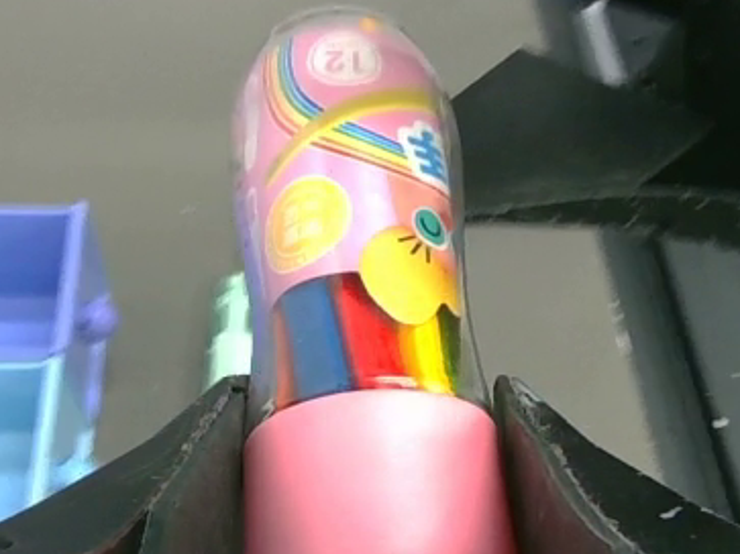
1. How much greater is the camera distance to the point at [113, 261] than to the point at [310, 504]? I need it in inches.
From the viewpoint, the point at [113, 261] is farther than the point at [310, 504] by approximately 12.4 in.
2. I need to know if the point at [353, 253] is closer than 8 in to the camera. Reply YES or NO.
YES
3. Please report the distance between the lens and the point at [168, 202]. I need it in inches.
The range from the camera to the point at [168, 202] is 17.7 in.
